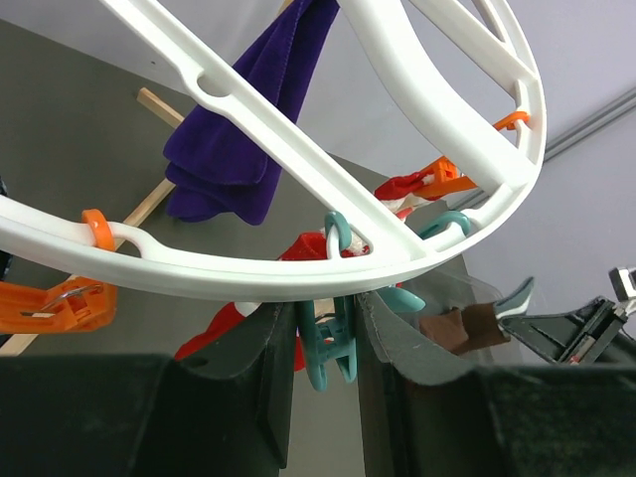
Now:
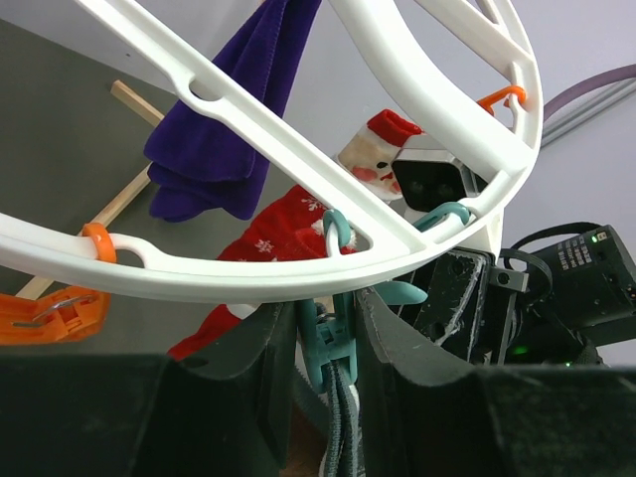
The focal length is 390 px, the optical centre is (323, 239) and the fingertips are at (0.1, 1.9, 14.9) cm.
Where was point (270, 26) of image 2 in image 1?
[284, 36]
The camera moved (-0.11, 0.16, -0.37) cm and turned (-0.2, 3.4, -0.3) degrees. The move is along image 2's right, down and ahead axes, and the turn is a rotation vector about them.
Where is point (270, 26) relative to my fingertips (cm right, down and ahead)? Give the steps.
Match in image 1: (284, 36)
Lens distortion: small
Without the rotation = (284, 36) rotated by (0.2, -3.4, 0.3) degrees = (261, 32)
Disparity in x = 261 − 270 = -9 px, too small to triangulate
Depth by eye ≈ 29.8 cm
Right of the camera ≈ -4.0 cm
Down from the camera ≈ -16.5 cm
Offset = (right, down, depth) − fingertips = (-4.0, -16.5, 29.8) − (0.1, 1.9, 14.9) = (-4.1, -18.4, 14.9) cm
If I closed now, would that point be between the fingertips? no
